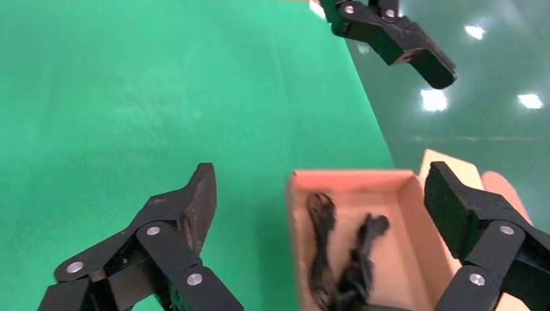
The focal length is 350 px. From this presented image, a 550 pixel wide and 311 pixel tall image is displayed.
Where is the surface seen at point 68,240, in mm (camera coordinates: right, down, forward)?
(-222, 92, 390)

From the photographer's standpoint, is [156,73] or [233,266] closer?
[233,266]

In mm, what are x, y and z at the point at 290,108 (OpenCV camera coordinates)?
(27, -76, 562)

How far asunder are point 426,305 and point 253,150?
0.300 m

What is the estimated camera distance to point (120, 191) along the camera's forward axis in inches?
17.02

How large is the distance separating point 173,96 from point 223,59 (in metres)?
0.119

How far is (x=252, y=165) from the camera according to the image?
485 millimetres

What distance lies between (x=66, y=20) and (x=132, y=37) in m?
0.105

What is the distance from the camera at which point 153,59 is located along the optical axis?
0.570 meters

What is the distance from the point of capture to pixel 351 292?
37.5 cm

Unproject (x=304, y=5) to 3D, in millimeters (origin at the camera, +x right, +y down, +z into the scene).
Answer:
(64, -322, 743)

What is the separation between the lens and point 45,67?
0.522 m

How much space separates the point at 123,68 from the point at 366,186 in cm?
40.4

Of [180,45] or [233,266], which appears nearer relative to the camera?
[233,266]

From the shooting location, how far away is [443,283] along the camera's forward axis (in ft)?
1.279

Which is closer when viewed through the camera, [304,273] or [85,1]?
[304,273]

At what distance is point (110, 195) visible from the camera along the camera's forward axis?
1.403 feet

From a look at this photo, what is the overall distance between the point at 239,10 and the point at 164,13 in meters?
0.140

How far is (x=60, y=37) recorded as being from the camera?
56.0cm

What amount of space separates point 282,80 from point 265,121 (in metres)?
0.101

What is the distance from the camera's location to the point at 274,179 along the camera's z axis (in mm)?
477
